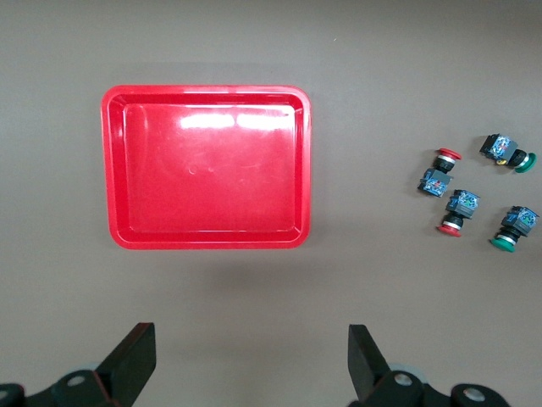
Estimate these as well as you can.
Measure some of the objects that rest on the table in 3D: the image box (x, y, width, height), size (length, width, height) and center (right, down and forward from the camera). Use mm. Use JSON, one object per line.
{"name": "red plastic tray", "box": [102, 86, 209, 163], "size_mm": [325, 261, 31], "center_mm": [-102, -57, 543]}

